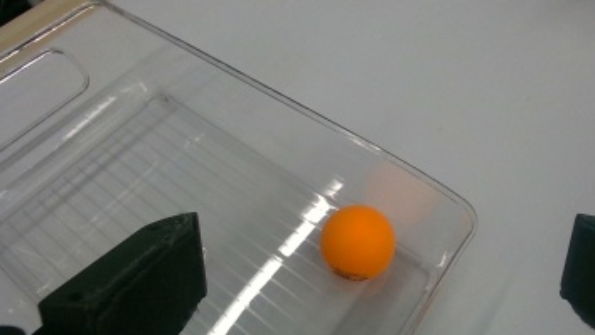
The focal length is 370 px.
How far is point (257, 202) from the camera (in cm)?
24.1
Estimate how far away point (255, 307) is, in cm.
21.0
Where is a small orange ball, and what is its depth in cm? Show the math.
Pixel: (356, 233)
Endpoints: (357, 206), (357, 280)
Size in the image = 280 - 206 = 74 px
Actual size ≈ 3.8 cm
Distance from the camera = focal length * actual size / size in the image = 370 * 3.8 / 74 = 19.0 cm
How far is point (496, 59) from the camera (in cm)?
29.7
